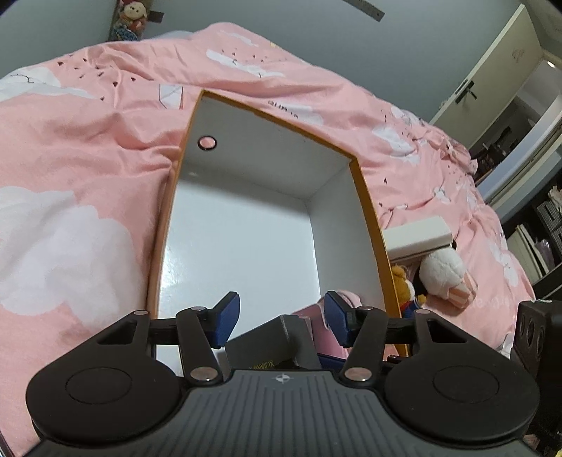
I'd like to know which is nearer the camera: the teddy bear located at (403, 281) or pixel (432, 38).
The teddy bear located at (403, 281).

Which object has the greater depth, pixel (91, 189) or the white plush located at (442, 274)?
The white plush located at (442, 274).

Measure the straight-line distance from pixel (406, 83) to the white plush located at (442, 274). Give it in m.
Around 1.988m.

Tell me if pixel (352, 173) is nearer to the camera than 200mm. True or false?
False.

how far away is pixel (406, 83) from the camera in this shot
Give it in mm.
Around 1690mm.

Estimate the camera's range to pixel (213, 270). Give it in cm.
Around 28.0cm.

